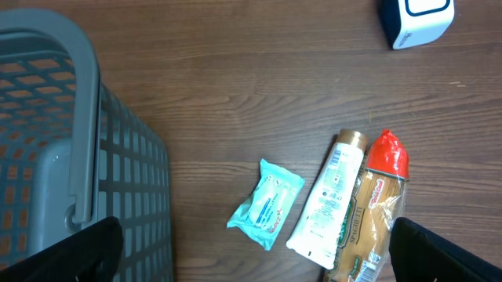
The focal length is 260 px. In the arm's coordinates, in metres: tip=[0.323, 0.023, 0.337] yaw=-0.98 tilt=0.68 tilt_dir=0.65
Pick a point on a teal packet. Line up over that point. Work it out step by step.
Teal packet: at (259, 216)
Going straight down, the gripper lands at: (260, 207)
Offset right in the picture: about -0.001 m
Offset up in the picture: about -0.014 m
Picture right, in the arm's axes = (cos(yaw), sin(yaw)) = (cos(-0.98), sin(-0.98)) = (0.557, -0.830)
Picture up, in the arm's axes = (-sin(yaw), cos(yaw)) = (0.830, 0.557)
Move = offset right * picture right + offset up * picture up = -0.001 * (0.557, -0.830) + (-0.014) * (0.830, 0.557) = (-0.012, -0.007) m
Target = tip + move = (0.323, 0.023) + (-0.012, -0.007) = (0.311, 0.016) m
Length of the move = sqrt((-0.012)^2 + (-0.007)^2) = 0.014 m
Lined up before the move (within 0.02 m)? 0.014 < 0.02, so yes
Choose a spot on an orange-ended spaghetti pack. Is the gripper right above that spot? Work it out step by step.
Orange-ended spaghetti pack: at (377, 200)
Going straight down, the gripper lands at: (260, 207)
Offset right in the picture: about 0.175 m
Offset up in the picture: about 0.013 m
Picture right, in the arm's axes = (cos(yaw), sin(yaw)) = (cos(-0.98), sin(-0.98)) = (0.557, -0.830)
Picture up, in the arm's axes = (-sin(yaw), cos(yaw)) = (0.830, 0.557)
Move = offset right * picture right + offset up * picture up = 0.175 * (0.557, -0.830) + 0.013 * (0.830, 0.557) = (0.108, -0.138) m
Target = tip + move = (0.323, 0.023) + (0.108, -0.138) = (0.431, -0.115) m
Length of the move = sqrt(0.108^2 + (-0.138)^2) = 0.175 m
Lined up (within 0.02 m)? 0.175 >= 0.02, so no
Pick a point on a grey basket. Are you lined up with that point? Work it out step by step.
Grey basket: at (84, 172)
Going straight down, the gripper lands at: (260, 207)
Offset right in the picture: about -0.115 m
Offset up in the picture: about 0.028 m
Picture right, in the arm's axes = (cos(yaw), sin(yaw)) = (cos(-0.98), sin(-0.98)) = (0.557, -0.830)
Picture up, in the arm's axes = (-sin(yaw), cos(yaw)) = (0.830, 0.557)
Move = offset right * picture right + offset up * picture up = -0.115 * (0.557, -0.830) + 0.028 * (0.830, 0.557) = (-0.041, 0.111) m
Target = tip + move = (0.323, 0.023) + (-0.041, 0.111) = (0.282, 0.134) m
Length of the move = sqrt((-0.041)^2 + 0.111^2) = 0.118 m
Lined up (within 0.02 m)? 0.118 >= 0.02, so no
